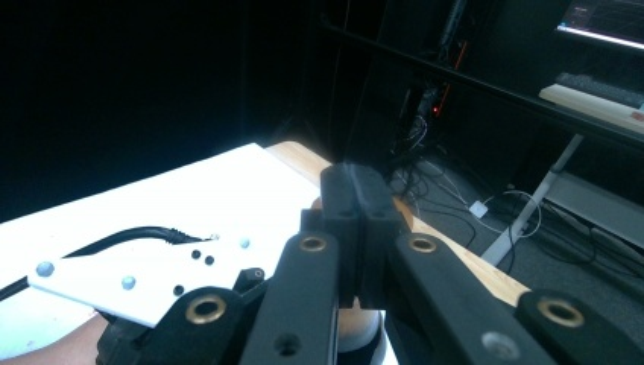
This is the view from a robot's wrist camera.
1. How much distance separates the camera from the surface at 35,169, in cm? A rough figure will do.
About 75 cm.
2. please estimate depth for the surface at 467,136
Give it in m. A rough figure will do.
1.75 m or so.
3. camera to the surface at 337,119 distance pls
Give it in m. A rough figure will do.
Approximately 1.39 m.
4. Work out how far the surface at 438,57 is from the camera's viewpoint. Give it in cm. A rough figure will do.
170 cm.
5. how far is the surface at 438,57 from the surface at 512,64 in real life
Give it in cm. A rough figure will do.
They're about 35 cm apart.
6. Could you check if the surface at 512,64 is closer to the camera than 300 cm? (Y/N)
Y.
